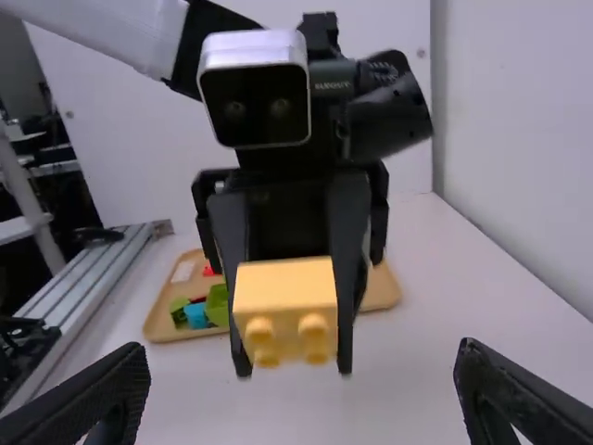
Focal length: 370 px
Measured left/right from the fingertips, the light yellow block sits 0.2 in left.
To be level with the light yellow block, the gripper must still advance 0.7 in.
